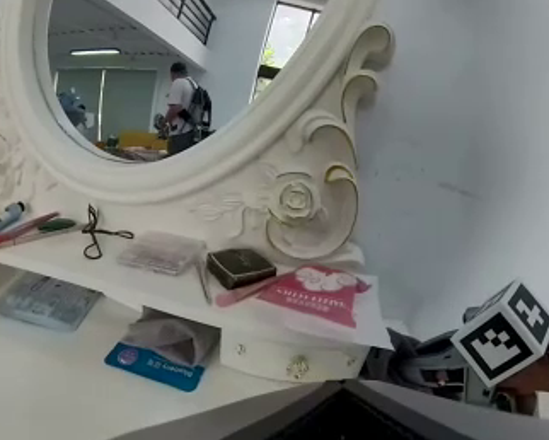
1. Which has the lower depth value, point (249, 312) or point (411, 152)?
point (249, 312)
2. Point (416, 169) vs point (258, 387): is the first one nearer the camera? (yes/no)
no
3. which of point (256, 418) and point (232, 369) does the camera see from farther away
point (232, 369)
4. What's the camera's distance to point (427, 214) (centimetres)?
35.0 centimeters
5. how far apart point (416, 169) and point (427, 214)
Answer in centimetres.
7.3 centimeters
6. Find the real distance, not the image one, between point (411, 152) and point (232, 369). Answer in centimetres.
37.0 centimeters
